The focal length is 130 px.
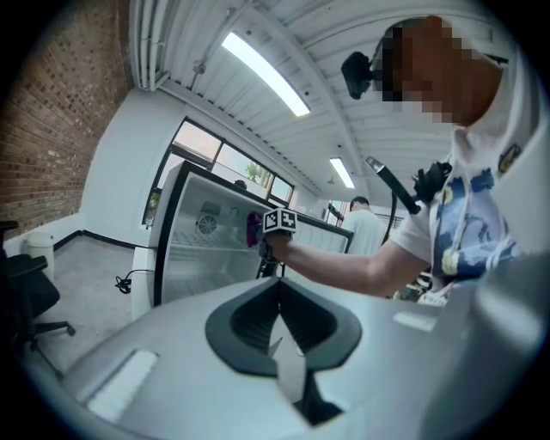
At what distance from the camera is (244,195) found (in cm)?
39.8

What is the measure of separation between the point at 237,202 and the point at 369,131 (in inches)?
81.78

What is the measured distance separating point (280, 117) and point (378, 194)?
10.609ft

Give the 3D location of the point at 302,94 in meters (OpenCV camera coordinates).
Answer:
(0.343, -1.537, 1.291)

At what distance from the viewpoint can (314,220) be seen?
552 mm

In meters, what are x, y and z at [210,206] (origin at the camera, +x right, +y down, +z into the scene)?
(-0.274, -0.034, 0.511)

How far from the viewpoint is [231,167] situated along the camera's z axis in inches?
105.03

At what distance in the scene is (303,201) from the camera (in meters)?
4.12

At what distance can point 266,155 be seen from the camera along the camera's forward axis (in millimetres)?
2899

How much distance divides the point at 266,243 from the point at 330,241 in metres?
0.34

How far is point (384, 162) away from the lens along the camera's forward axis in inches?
74.44

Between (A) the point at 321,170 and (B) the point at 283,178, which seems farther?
(B) the point at 283,178

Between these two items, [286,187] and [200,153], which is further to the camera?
[286,187]

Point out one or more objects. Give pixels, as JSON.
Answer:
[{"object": "fridge", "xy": [197, 249]}]

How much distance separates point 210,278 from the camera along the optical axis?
0.54m

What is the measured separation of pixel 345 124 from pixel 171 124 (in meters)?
2.73

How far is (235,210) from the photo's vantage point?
60.3 cm

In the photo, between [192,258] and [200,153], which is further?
[200,153]
